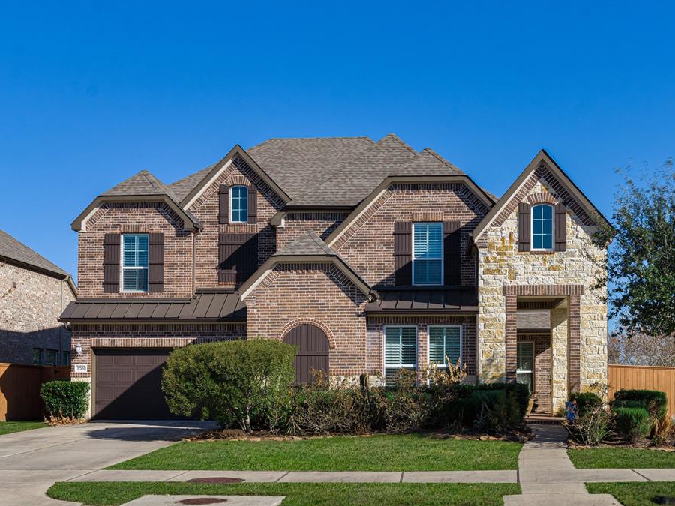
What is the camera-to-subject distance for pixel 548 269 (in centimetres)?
2258

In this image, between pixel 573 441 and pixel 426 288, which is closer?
pixel 573 441

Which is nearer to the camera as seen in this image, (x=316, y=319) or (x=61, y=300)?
(x=316, y=319)

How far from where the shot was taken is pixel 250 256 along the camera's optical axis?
27406mm

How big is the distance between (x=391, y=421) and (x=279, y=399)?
276 cm

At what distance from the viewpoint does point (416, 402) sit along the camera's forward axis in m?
19.7

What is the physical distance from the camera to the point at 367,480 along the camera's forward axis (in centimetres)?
1375

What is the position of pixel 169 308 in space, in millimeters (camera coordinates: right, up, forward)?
(-5269, -1737, 25486)

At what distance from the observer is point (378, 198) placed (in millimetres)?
25436

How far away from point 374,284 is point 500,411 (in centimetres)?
738

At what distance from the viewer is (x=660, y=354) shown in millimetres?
41036

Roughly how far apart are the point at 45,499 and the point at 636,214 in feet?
43.3

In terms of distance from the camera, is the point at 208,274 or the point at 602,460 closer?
the point at 602,460

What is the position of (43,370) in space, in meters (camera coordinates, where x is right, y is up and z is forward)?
(-9.99, -4.01, 27.72)

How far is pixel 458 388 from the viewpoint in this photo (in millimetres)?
19894

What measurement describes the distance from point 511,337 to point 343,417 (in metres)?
5.83

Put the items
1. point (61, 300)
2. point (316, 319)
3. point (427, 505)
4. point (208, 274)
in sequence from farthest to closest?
point (61, 300), point (208, 274), point (316, 319), point (427, 505)

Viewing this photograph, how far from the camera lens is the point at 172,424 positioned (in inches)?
944

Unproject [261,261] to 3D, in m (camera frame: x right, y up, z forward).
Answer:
(-2.55, -0.30, 27.23)

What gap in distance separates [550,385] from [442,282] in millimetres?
4775

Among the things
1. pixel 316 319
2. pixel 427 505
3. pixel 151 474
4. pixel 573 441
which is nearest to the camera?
pixel 427 505

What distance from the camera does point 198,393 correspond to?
19.7 meters

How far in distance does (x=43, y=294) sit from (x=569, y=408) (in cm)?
2585
